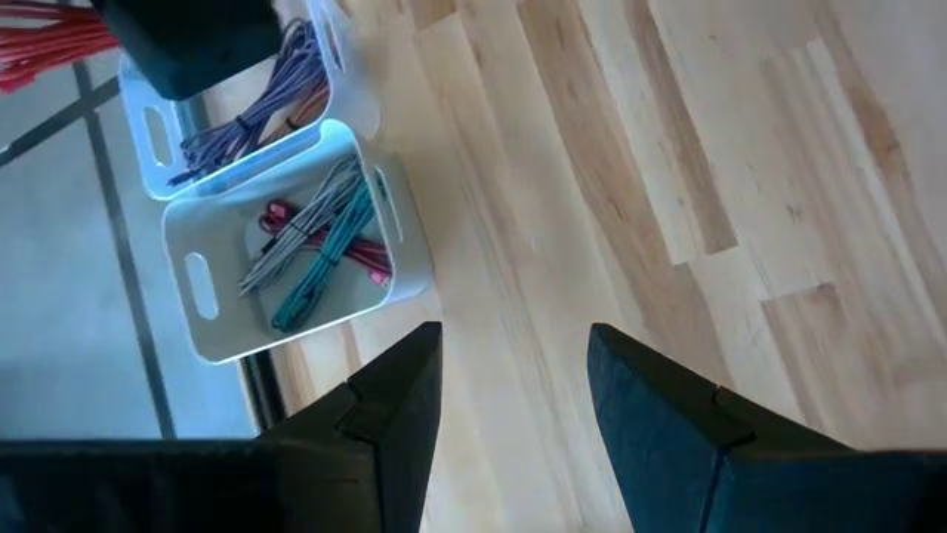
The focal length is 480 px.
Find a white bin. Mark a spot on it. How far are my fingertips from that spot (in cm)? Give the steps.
Where the fingertips would meet: at (521, 354), depth ≈ 11.0 cm
White bin: at (215, 237), depth ≈ 43.0 cm
Ahead = object depth - fingertip depth = 43.0 - 11.0 = 32.0 cm
Right of the fingertips ≈ -24.6 cm
Down from the fingertips ≈ -4.9 cm
Total distance = sqrt(ahead^2 + right^2 + down^2) = sqrt(32.0^2 + (-24.6)^2 + (-4.9)^2) = 40.7 cm
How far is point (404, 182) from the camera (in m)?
0.399
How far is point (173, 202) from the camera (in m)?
0.391
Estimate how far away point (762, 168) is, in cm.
31.9
